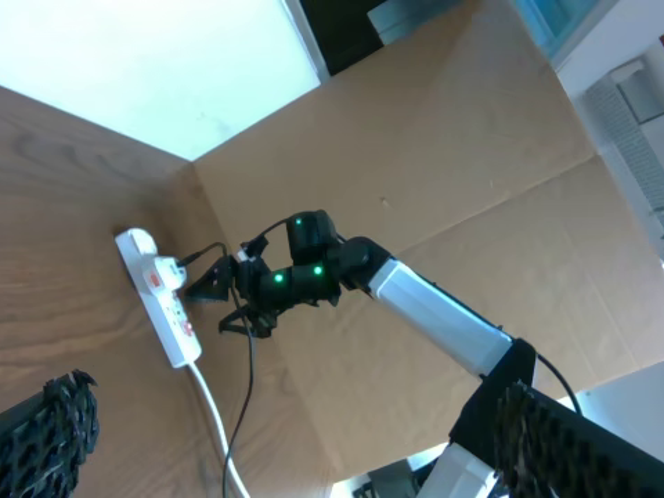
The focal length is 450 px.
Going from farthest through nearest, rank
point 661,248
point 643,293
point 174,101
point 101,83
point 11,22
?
point 661,248
point 643,293
point 174,101
point 101,83
point 11,22

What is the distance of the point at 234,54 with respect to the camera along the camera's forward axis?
2.417 feet

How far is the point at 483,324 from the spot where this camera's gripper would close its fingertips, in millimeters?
455

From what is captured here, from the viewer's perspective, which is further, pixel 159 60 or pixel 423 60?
pixel 423 60

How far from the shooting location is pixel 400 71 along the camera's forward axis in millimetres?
957

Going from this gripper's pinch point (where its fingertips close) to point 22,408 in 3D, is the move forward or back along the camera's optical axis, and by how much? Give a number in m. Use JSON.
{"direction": "back", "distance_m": 0.019}

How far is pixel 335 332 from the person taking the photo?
39.85 inches

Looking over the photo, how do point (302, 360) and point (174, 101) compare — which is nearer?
point (174, 101)

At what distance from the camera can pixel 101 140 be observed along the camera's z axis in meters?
0.711

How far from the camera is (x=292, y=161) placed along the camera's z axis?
1.012m

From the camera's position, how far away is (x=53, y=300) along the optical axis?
0.457 meters

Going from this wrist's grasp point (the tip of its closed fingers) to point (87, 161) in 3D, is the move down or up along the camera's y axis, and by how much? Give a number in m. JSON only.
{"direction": "up", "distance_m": 0.165}

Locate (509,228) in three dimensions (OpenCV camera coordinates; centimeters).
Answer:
(35.7, -4.1, 93.6)

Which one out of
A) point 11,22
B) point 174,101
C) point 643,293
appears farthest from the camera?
point 643,293

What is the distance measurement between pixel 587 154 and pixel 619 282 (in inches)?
10.10

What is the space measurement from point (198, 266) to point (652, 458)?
32.96 inches

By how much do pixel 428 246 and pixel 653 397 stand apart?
9.320ft

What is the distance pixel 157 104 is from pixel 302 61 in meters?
0.289

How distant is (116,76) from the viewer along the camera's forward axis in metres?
0.637

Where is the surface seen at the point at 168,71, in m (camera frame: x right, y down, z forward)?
(-0.259, -0.281, 0.688)

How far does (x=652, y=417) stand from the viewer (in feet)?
9.689

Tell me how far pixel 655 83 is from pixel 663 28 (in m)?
0.366

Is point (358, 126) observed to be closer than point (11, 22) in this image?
No

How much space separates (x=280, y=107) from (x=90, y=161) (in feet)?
1.560

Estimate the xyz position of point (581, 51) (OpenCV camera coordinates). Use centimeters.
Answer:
(128.2, -101.8, 240.2)

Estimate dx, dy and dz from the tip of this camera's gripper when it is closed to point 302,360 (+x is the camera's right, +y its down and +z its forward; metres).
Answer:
(-0.062, 0.222, 0.935)

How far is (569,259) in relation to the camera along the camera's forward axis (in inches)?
36.21
